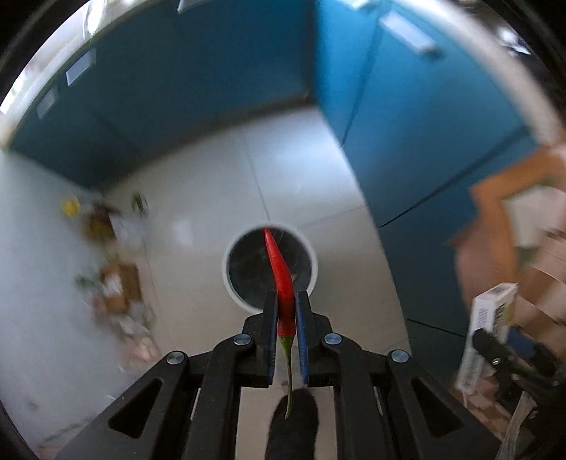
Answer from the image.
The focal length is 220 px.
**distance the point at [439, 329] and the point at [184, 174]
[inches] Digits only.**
44.8

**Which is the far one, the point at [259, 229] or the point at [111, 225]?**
point at [111, 225]

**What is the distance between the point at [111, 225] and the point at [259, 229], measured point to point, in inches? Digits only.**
30.6

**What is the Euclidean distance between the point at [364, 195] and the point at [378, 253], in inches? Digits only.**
9.4

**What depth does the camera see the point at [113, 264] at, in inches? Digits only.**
28.2

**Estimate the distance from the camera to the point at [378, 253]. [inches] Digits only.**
30.6

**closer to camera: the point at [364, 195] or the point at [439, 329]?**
point at [439, 329]

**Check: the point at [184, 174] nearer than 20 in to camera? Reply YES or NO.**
NO

